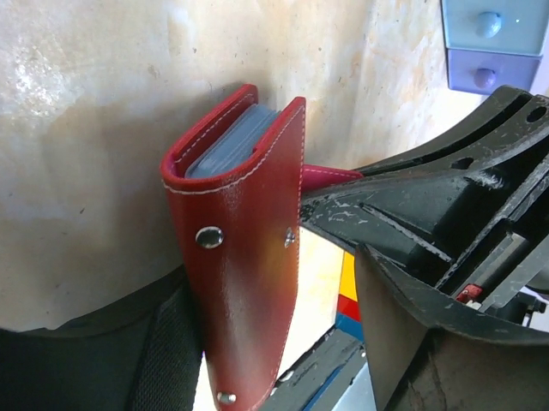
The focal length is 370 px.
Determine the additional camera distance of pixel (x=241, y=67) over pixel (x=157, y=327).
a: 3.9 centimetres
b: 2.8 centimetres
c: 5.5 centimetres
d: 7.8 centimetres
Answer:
c: 5.5 centimetres
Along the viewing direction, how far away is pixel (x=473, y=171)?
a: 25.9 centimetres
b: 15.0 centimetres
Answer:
b: 15.0 centimetres
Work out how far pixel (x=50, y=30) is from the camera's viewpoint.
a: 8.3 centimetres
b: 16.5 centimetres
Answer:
a: 8.3 centimetres
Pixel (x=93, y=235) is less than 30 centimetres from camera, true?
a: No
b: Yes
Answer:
b: Yes
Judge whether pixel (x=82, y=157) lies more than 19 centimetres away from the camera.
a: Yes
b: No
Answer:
b: No
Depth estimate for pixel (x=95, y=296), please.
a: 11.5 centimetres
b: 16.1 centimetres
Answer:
a: 11.5 centimetres
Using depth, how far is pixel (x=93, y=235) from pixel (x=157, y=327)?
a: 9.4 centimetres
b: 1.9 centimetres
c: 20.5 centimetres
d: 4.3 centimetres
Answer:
d: 4.3 centimetres
